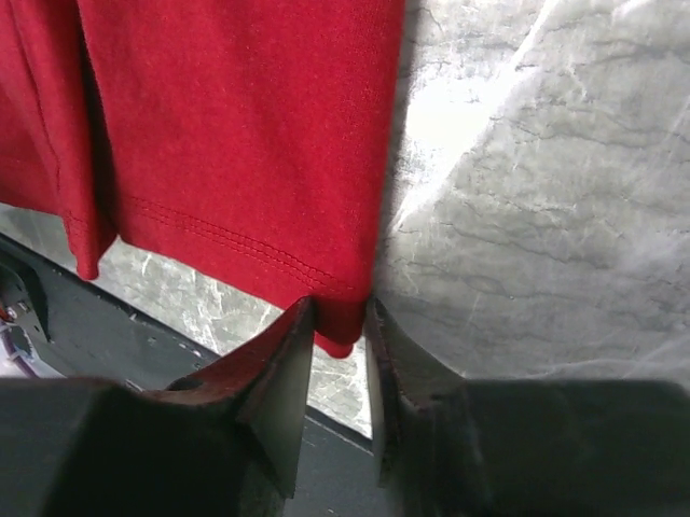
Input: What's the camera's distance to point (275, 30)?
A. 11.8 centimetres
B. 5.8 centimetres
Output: A
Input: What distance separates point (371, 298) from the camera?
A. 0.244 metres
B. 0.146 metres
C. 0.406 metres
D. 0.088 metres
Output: B
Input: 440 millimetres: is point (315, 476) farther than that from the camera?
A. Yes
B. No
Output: B
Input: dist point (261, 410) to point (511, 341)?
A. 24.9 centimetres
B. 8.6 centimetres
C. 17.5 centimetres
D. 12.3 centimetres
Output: B
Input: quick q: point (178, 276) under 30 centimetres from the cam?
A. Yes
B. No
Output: A
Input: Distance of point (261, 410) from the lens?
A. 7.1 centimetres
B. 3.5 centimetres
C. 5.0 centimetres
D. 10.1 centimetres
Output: A
